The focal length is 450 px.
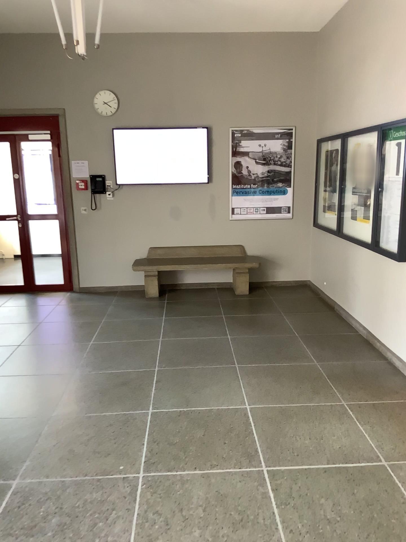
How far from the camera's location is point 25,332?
15.6ft

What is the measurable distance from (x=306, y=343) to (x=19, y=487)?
2.74m

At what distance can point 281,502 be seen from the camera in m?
2.27

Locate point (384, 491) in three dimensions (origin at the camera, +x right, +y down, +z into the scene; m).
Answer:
(0.94, 1.17, 2.34)

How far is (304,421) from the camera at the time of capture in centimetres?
298

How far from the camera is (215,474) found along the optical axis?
8.14 feet

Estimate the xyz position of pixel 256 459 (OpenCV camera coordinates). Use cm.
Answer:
(31, 111, 260)

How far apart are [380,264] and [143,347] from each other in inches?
91.2

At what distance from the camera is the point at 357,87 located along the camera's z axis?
14.5 feet

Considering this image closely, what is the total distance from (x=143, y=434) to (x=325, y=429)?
1.16 m

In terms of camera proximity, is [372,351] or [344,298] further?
[344,298]

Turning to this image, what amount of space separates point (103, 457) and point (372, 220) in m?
3.09

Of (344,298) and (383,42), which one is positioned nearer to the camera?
(383,42)

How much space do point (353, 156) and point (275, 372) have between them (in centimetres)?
232

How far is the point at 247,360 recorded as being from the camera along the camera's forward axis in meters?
3.95

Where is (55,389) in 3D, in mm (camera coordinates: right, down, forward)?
(-1137, 961, 3498)

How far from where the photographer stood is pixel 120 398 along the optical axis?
11.0ft

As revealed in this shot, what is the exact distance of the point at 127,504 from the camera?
2.29m

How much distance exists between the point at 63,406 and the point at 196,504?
4.56 feet

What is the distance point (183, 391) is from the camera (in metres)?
3.41
